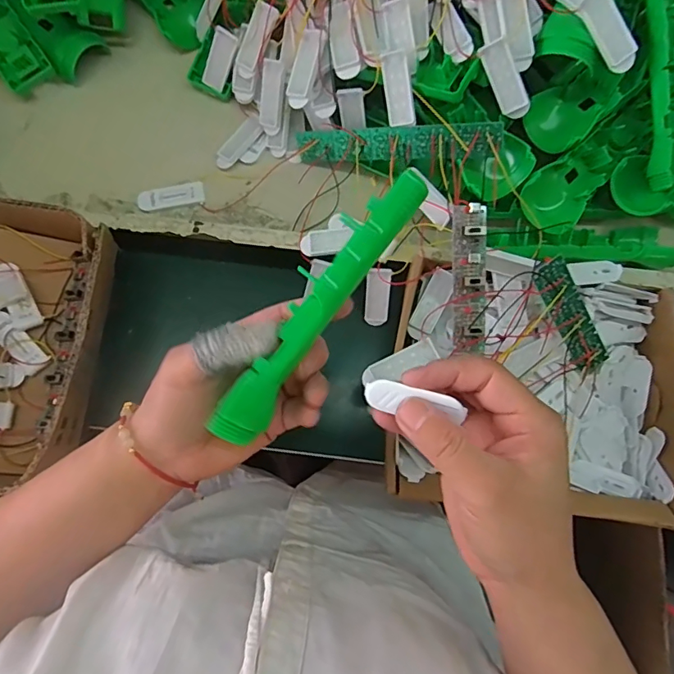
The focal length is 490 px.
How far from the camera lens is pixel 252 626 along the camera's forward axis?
0.733ft

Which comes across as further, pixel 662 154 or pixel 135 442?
pixel 662 154

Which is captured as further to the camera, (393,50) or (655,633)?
(655,633)

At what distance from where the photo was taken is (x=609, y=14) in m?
0.325

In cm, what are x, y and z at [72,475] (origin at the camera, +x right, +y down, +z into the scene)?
(-14.3, 7.5, 26.5)

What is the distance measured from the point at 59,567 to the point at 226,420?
113 millimetres

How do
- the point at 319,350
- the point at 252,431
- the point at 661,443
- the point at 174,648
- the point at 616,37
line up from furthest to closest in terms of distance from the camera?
the point at 661,443 → the point at 616,37 → the point at 319,350 → the point at 252,431 → the point at 174,648

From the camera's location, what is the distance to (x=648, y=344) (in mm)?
394

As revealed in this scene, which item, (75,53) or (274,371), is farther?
(75,53)

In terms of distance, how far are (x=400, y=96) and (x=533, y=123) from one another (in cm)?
10.8

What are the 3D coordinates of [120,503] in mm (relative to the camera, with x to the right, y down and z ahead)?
(-116, 89, 262)

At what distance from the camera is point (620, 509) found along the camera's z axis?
1.151 feet

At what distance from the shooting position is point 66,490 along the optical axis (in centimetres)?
26.1

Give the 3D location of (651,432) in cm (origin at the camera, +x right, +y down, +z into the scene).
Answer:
(24.1, 7.3, 37.7)

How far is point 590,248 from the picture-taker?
37.8cm

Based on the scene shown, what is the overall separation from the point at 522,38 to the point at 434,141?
0.087 metres

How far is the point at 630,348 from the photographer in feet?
1.303

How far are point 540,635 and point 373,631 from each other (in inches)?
3.11

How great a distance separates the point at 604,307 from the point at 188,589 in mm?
347

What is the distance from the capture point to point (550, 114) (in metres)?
0.380

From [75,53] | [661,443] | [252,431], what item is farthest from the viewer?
[75,53]

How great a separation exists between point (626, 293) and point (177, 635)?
1.238 ft

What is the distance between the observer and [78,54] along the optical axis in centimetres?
42.8
